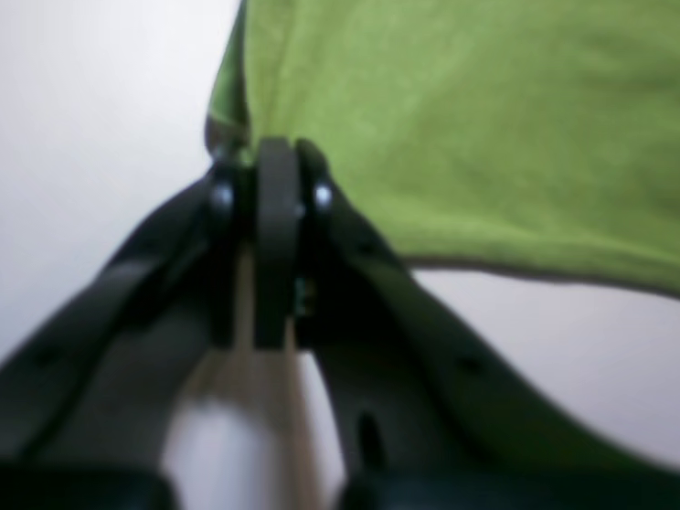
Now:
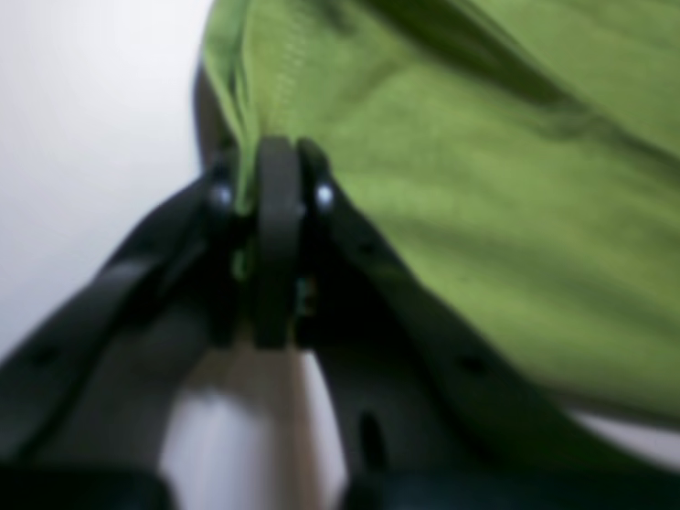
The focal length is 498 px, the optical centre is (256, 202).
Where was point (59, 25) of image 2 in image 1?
[98, 106]
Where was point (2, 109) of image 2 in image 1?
[48, 187]
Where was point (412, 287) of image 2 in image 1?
on the gripper
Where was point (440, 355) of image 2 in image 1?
on the gripper
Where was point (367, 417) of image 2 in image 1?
on the gripper
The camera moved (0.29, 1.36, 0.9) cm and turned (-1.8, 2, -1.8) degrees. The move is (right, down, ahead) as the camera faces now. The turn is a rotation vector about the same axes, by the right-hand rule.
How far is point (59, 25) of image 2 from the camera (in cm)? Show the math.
In image 1: (98, 106)
Lens distortion: small
Corrected for the turn = (98, 106) rotated by (1.8, -2, 1.8) degrees = (81, 83)
Disparity in y = 83 - 25 = 58 px
Pixels from centre = 83 - 202 = -119 px
Depth = (focal length · move down - pixels from centre · move ahead) / disparity = (498 · 1.36 - (-119) · 0.9) / 58 = (677.28 - (-107.1)) / 58 = 784.38 / 58 = 13.5 cm
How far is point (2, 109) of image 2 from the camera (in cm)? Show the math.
In image 1: (48, 187)
Lens distortion: small
Corrected for the turn = (48, 187) rotated by (1.8, -2, 1.8) degrees = (28, 164)
Disparity in y = 164 - 109 = 55 px
Pixels from centre = 164 - 202 = -38 px
Depth = (focal length · move down - pixels from centre · move ahead) / disparity = (498 · 1.36 - (-38) · 0.9) / 55 = (677.28 - (-34.2)) / 55 = 711.48 / 55 = 12.9 cm
